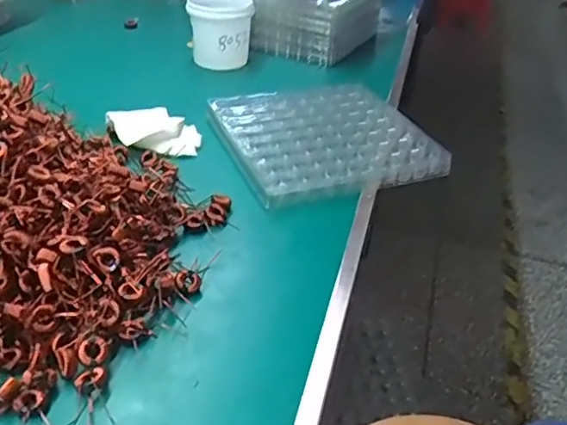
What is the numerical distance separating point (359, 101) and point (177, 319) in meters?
0.55

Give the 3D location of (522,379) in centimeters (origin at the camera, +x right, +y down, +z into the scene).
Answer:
(61.6, 43.2, 149.9)

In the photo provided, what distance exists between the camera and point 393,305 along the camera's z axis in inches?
59.63

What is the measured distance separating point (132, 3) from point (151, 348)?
1072 mm

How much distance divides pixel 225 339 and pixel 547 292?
146.7cm

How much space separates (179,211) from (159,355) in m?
0.21

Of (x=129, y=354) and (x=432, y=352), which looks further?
(x=432, y=352)

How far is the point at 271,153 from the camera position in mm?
828

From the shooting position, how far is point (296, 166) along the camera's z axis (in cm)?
81.2

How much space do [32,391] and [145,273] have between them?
0.507 feet

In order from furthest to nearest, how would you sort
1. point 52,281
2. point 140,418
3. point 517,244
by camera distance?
point 517,244 > point 52,281 > point 140,418

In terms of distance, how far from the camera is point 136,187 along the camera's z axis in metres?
0.68

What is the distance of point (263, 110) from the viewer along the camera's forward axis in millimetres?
933

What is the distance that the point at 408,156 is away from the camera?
849mm

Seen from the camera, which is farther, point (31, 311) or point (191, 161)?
point (191, 161)

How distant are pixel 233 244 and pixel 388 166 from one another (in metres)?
0.28

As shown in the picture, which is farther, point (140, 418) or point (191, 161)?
point (191, 161)

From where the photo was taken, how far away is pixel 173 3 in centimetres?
138.2

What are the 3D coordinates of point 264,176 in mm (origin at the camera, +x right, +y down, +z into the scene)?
(-25, -48, 780)

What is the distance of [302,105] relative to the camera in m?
0.94

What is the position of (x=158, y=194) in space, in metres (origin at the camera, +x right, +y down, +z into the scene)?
(-0.139, -0.020, 0.651)

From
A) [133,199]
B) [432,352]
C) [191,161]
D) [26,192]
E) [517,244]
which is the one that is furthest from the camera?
[517,244]

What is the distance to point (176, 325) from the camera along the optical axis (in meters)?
0.57
